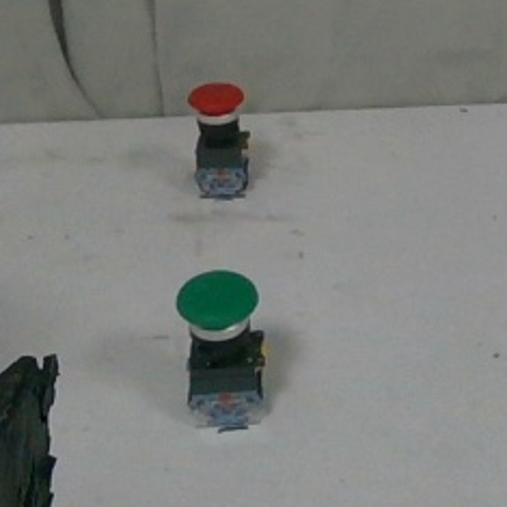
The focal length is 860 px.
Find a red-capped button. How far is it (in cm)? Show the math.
Pixel: (216, 98)
Endpoints: (188, 99), (242, 99)
Size in the image = 242 - 188 = 54 px
True size ≈ 3.6 cm
Distance = focal length * true size / size in the image = 860 * 3.6 / 54 = 57.3 cm
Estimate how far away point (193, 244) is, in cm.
56.3
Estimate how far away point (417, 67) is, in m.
0.69
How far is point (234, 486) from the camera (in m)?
0.40
